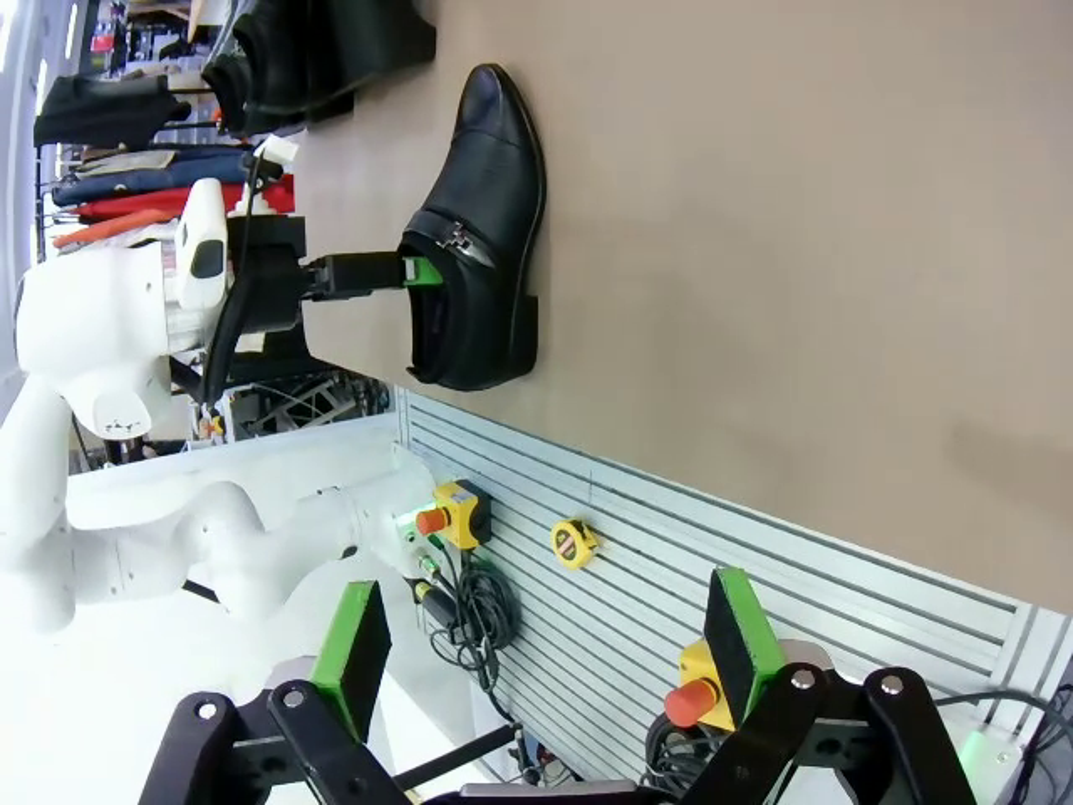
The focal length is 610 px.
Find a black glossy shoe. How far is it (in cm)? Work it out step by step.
Pixel: (475, 227)
Edges: (409, 224), (536, 231)
Apparent size = √((536 − 409)² + (231 − 224)²) = 127 px
True size ≈ 10.2 cm
Distance = focal length × true size / apparent size = 610 × 10.2 / 127 = 49.0 cm
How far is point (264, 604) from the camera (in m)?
0.778
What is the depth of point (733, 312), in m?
0.351
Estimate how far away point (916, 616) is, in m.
0.402
